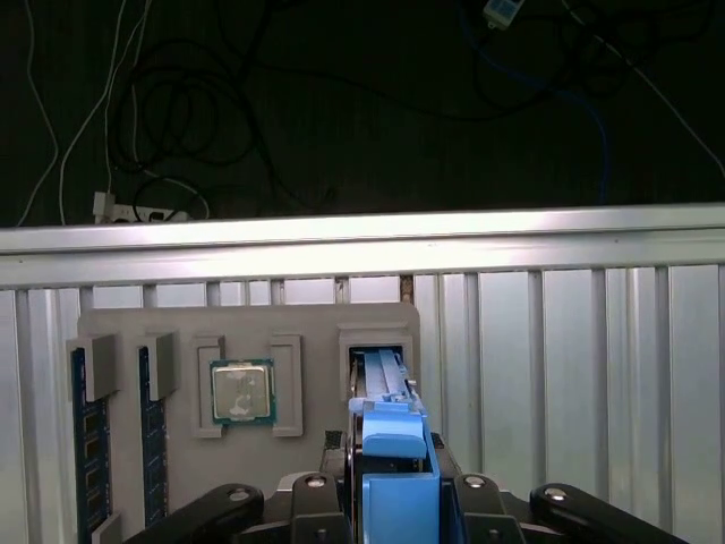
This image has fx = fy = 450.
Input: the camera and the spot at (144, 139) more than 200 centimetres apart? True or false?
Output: false
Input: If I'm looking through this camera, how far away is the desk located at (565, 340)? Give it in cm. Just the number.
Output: 27.9
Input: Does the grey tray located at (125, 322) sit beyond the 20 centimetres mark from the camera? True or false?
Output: true
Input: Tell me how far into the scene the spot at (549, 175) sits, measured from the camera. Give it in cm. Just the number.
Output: 110.7
